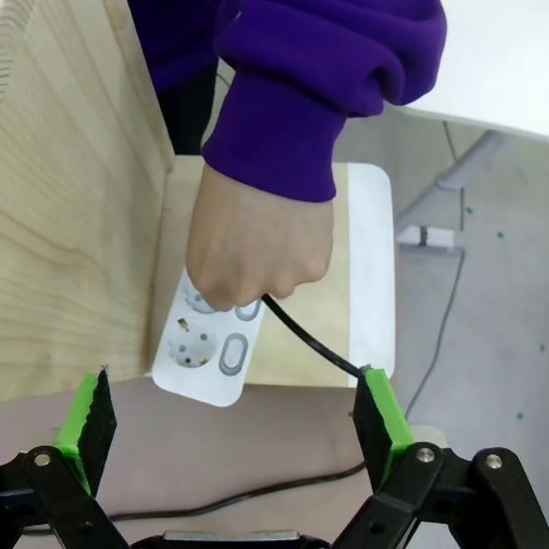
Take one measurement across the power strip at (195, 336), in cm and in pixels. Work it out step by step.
Real span ≈ 6.7 cm
Edge pixels: (165, 327), (251, 355)
Apparent span = sqrt((251 - 165)^2 + (355 - 327)^2) = 90 px
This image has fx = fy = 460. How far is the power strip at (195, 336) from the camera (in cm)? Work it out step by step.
Distance = focal length * real span / apparent span = 460 * 6.7 / 90 = 34.2 cm
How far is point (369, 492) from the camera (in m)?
0.38
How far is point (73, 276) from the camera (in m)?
0.20
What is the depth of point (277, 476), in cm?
39.1
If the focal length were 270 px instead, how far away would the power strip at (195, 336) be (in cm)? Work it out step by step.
Distance = focal length * real span / apparent span = 270 * 6.7 / 90 = 20.1 cm
